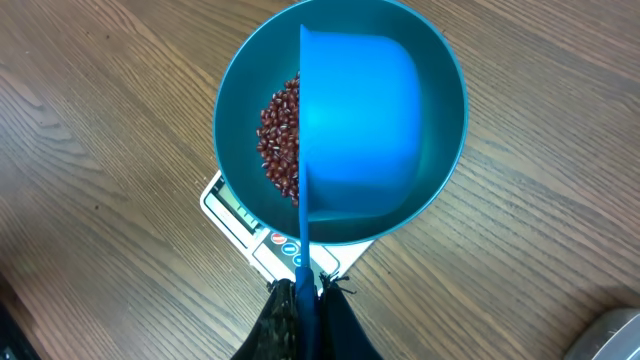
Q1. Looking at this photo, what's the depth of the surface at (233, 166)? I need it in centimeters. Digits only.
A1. 24

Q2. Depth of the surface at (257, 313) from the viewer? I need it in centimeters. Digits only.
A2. 31

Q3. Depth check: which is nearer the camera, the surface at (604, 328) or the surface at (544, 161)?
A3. surface at (604, 328)

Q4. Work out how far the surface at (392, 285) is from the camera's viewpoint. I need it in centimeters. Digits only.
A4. 29

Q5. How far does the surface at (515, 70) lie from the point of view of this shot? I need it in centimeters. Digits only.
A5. 28

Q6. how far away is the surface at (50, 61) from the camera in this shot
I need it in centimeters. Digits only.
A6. 42

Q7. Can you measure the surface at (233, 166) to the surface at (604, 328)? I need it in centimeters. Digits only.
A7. 29

